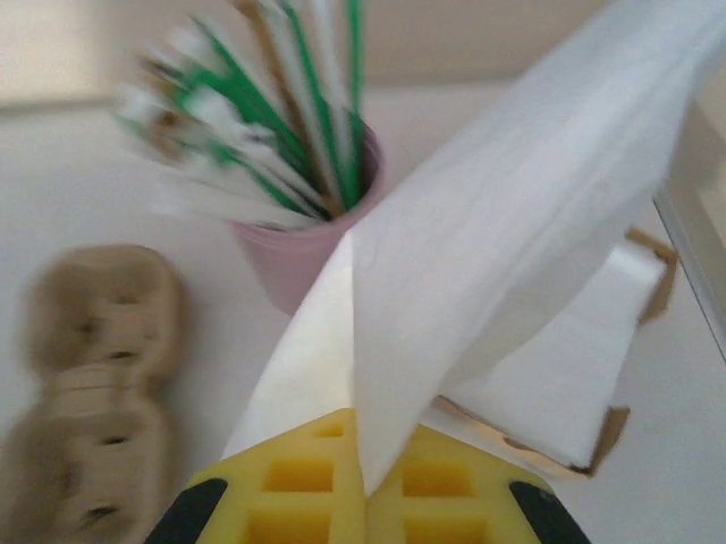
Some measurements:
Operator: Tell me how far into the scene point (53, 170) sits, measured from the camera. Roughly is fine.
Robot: 46cm
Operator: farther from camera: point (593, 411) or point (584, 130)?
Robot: point (593, 411)
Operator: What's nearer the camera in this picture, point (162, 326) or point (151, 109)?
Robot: point (151, 109)
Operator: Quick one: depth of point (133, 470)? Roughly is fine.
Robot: 31cm
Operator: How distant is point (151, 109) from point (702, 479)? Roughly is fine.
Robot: 46cm
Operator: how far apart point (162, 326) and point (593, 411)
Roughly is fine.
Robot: 32cm
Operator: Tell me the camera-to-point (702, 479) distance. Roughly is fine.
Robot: 35cm
